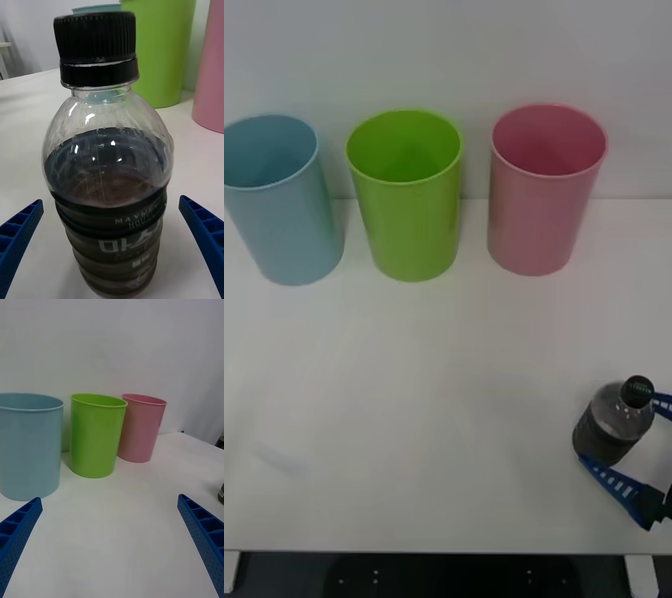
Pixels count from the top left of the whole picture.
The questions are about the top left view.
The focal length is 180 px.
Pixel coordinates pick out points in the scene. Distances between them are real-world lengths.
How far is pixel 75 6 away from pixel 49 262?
3.174 feet

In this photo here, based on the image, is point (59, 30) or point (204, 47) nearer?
point (59, 30)

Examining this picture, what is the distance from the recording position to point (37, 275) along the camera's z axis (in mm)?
162

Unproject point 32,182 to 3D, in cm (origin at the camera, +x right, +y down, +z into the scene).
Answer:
(-11.1, 4.6, 26.2)

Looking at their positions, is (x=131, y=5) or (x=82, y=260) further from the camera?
(x=131, y=5)

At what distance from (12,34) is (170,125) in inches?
71.77

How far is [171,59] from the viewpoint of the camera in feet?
1.292

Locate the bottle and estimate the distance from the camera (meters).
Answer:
[110, 187], 0.074 meters

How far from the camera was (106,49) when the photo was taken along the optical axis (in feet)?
0.200

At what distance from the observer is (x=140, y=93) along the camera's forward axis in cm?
44.7

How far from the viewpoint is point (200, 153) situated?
0.293m

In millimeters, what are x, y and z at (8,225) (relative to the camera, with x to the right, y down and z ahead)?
(-59, 44, 105)

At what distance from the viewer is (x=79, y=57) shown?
0.063 metres

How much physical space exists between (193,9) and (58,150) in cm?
43.7

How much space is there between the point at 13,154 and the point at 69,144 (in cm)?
29.5

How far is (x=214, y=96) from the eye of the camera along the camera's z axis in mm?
319

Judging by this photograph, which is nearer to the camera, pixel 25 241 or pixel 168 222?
pixel 25 241

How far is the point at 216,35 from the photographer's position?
28.2cm
